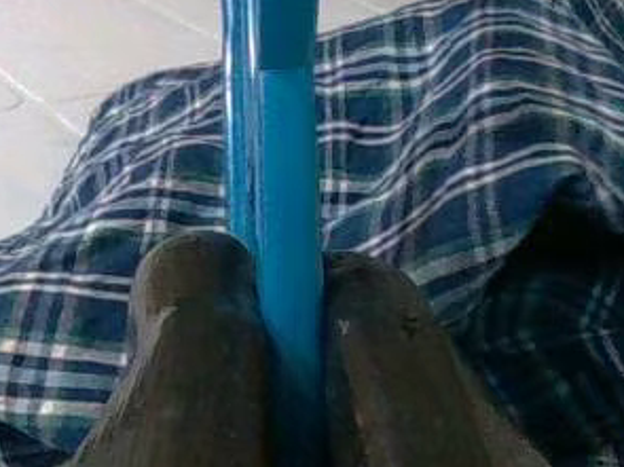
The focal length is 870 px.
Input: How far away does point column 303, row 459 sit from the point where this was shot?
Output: Around 2.9 inches.
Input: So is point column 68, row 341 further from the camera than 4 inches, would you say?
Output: Yep
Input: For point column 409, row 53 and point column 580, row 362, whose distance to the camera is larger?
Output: Point column 409, row 53.
